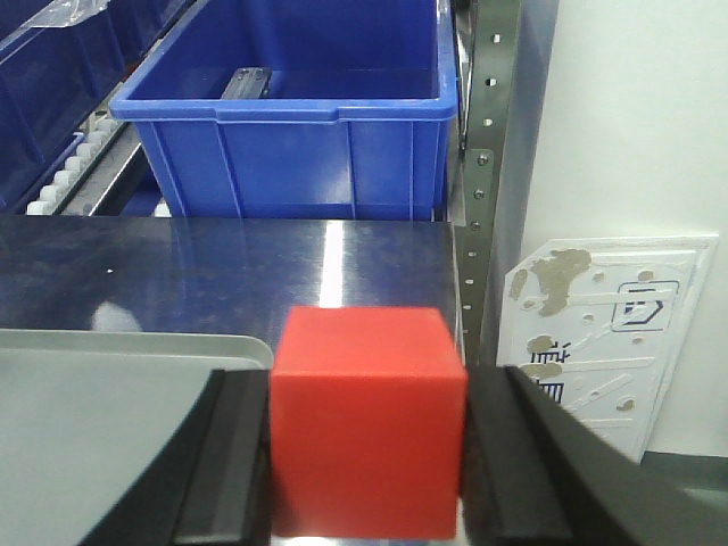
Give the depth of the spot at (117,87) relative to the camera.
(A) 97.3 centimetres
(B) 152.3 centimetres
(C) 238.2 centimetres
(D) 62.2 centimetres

A

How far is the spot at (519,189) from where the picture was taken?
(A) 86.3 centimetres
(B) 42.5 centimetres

A

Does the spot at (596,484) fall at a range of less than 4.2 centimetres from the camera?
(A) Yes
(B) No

B

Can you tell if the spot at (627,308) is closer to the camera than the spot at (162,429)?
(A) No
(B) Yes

A

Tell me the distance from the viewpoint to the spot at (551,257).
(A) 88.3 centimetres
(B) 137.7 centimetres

A

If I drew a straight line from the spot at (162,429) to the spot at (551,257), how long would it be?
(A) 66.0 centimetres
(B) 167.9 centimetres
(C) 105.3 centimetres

A

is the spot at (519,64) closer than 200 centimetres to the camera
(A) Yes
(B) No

A

